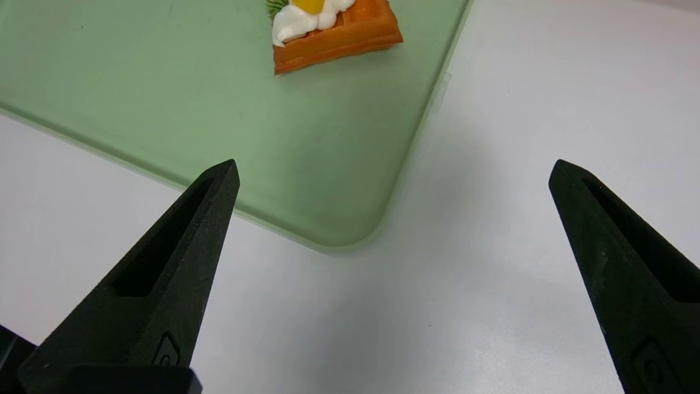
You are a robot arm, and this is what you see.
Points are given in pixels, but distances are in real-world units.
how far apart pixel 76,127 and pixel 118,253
10.7 cm.

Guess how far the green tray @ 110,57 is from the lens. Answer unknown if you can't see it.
32.1 cm.

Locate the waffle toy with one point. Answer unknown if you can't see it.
330,23

